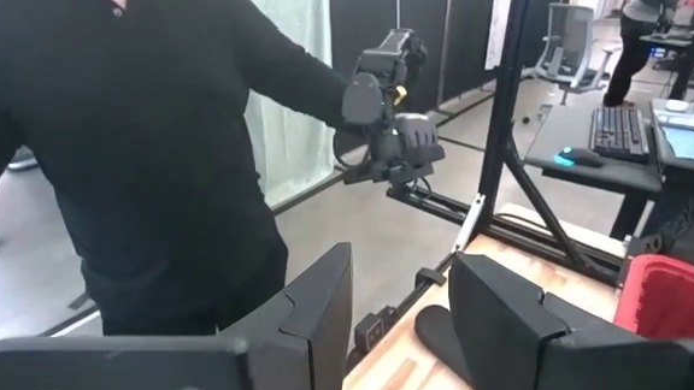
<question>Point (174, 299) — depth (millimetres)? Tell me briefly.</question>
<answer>Point (174, 299) has a depth from the camera of 632 mm.</answer>
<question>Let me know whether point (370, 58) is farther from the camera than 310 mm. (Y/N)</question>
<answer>Y.</answer>
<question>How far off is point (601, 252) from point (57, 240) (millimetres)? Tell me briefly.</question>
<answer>In the real scene, point (57, 240) and point (601, 252) are separated by 2698 mm, point to point.</answer>
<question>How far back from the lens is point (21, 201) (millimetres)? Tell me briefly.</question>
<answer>Seen from the camera, point (21, 201) lies at a depth of 2694 mm.</answer>
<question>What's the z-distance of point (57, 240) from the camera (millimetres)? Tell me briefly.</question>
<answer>The camera sees point (57, 240) at a depth of 2331 mm.</answer>
